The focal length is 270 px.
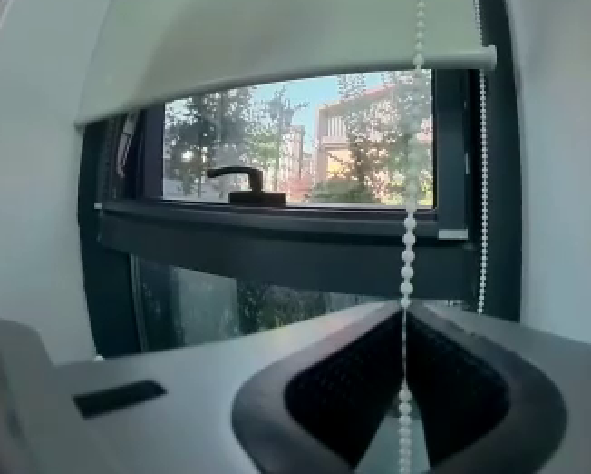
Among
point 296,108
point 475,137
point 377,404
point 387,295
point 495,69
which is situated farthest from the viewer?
point 296,108

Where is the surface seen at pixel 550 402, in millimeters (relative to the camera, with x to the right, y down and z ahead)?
(51, 42, 42)

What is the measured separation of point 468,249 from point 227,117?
0.487 meters

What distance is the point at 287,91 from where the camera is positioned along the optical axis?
454 millimetres

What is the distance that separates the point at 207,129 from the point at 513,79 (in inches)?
21.60

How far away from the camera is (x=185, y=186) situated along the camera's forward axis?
23.95 inches

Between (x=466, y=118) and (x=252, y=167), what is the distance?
362mm

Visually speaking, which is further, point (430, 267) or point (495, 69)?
point (430, 267)

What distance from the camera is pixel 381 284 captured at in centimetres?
31.1

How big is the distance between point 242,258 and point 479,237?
304mm

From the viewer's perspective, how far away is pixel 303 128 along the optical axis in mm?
449

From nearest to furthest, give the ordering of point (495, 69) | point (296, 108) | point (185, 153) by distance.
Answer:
1. point (495, 69)
2. point (296, 108)
3. point (185, 153)

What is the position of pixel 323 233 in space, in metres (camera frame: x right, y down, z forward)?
(0.032, -0.004, 0.327)

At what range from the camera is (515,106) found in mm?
174

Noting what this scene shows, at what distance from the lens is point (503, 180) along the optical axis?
192 millimetres

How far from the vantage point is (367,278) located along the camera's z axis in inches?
12.53

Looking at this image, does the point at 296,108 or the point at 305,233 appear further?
the point at 296,108

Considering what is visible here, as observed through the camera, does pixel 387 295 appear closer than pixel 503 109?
No

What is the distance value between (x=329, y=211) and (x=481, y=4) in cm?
30.1

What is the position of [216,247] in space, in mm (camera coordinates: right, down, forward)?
(-112, 17, 420)

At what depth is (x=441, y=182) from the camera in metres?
0.250

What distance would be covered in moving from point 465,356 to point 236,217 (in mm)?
347

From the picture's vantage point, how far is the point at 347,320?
98 mm
